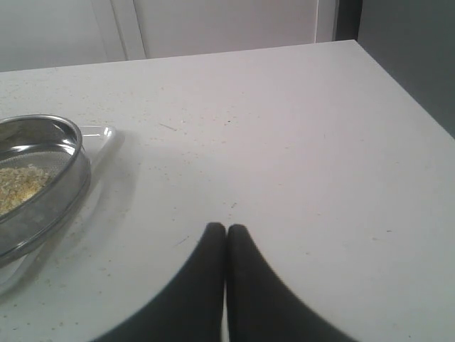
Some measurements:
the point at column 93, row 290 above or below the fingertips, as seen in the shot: below
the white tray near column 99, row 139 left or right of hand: left
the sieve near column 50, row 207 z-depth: 31.0 cm
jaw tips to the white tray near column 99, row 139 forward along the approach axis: 34.6 cm
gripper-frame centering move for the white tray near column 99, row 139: left 16.4 cm and down 7.0 cm
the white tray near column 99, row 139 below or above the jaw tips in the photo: above
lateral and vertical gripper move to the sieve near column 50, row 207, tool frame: left 15.2 cm and down 7.8 cm
